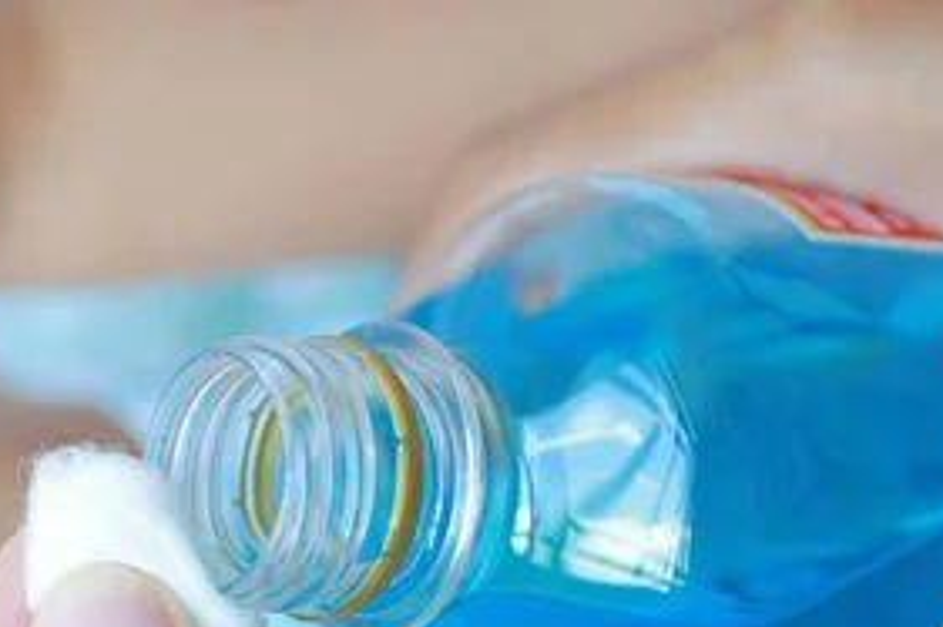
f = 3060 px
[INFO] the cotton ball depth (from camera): 0.30 meters.
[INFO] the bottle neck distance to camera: 0.29 meters.
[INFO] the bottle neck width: 0.03 meters.
